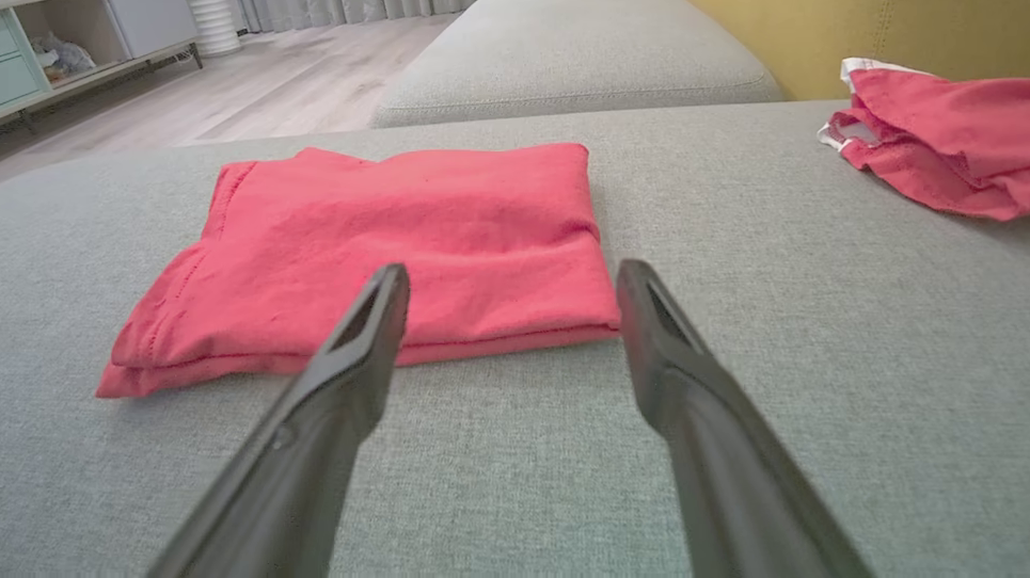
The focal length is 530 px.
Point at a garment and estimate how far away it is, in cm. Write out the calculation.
Location: (478, 217)
Endpoints: (156, 280), (597, 229)
Span in pixels = sqrt((597 - 156)^2 + (280 - 229)^2) = 444 px
Physical span: about 20.7 cm
Depth = focal length * physical span / span in pixels = 530 * 20.7 / 444 = 24.7 cm
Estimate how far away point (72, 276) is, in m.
0.308
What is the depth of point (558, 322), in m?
0.203
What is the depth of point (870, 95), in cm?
32.7
